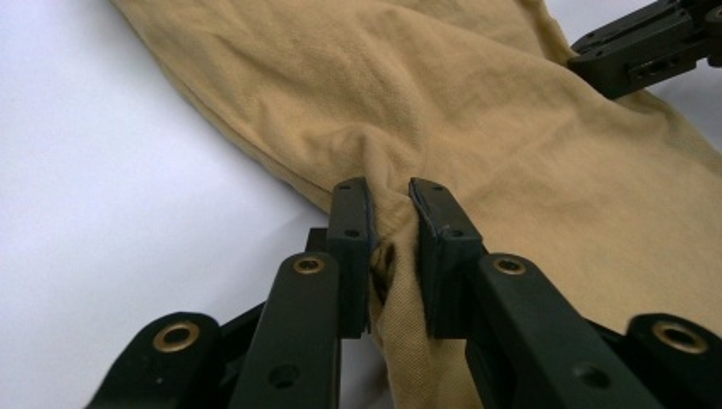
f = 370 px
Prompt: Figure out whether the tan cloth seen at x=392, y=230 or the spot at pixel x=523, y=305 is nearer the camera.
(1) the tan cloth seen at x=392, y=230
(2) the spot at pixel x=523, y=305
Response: (2) the spot at pixel x=523, y=305

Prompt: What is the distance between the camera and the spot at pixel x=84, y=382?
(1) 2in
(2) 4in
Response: (2) 4in

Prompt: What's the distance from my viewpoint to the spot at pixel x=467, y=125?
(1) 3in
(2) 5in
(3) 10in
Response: (2) 5in

